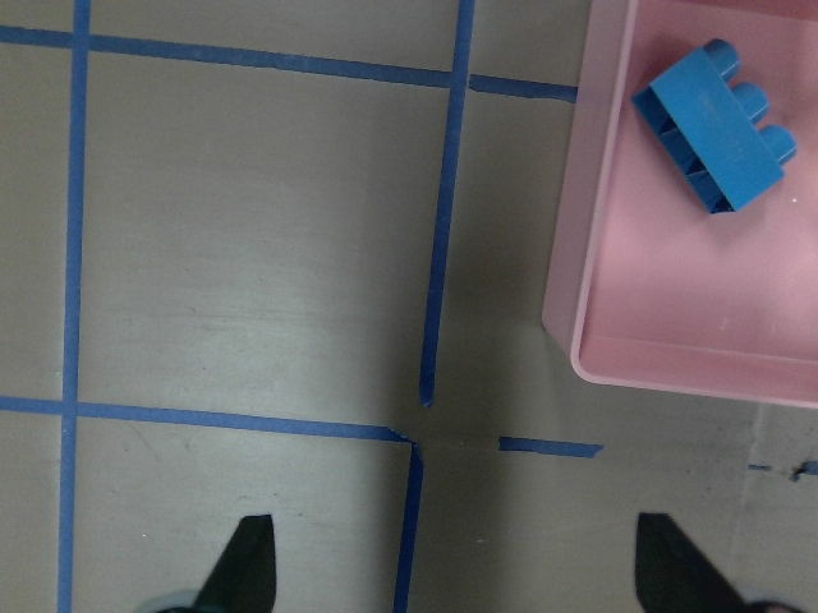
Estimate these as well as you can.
Operator: Please report the left/right offset of the blue block from the gripper. Use m. Reply in plain English.
Robot: For the blue block: 0.178 m right.
Operator: distance camera the blue block
Use m. Reply in plain English.
Robot: Around 0.356 m.
Operator: camera view, up or down, to get the fingers pointed at the blue block
Reply in plain English.
Robot: Move the hand up.
